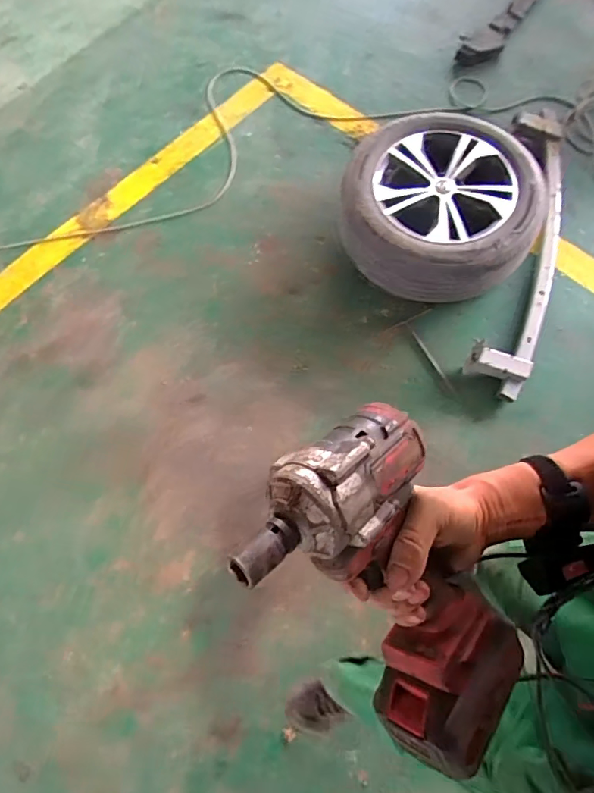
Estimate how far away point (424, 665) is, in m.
0.307
